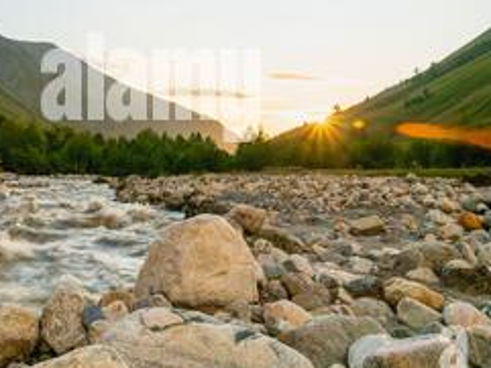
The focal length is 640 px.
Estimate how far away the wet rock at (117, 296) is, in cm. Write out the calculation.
Edges: (101, 296), (134, 300)
Actual span ≈ 36.3 cm
Span in pixels = √((134 − 101)² + (300 − 296)²) = 33 px
Distance = focal length × actual span / span in pixels = 640 × 36.3 / 33 = 704.0 cm
